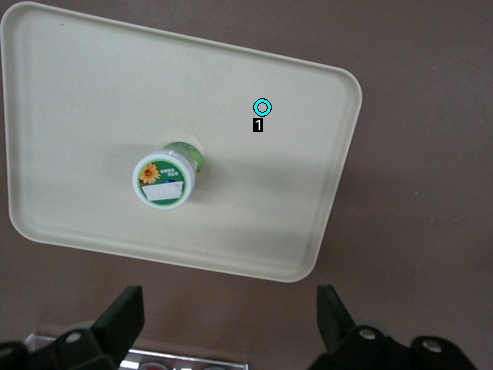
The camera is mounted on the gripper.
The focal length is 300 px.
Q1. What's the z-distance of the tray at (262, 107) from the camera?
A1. 334 millimeters

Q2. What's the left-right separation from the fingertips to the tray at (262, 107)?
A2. 22 millimeters to the right

